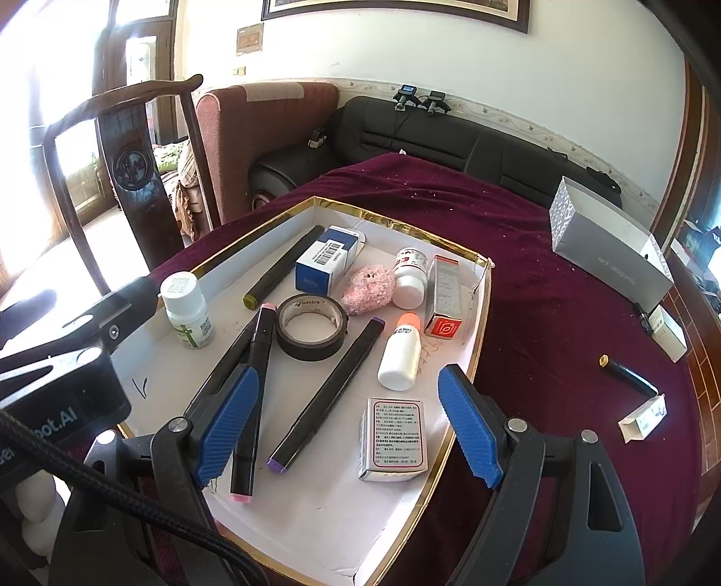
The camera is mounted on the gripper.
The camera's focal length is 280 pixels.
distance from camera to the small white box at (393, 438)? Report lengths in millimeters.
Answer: 138 millimeters
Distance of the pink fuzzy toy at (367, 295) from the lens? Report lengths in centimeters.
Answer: 23.1 centimeters
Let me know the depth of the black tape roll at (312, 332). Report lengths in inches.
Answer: 9.0 inches
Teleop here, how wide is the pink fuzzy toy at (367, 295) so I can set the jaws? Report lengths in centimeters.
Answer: 4.6 centimeters
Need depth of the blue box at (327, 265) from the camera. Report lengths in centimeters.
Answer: 24.3 centimeters
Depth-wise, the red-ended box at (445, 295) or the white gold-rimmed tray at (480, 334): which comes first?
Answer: the white gold-rimmed tray
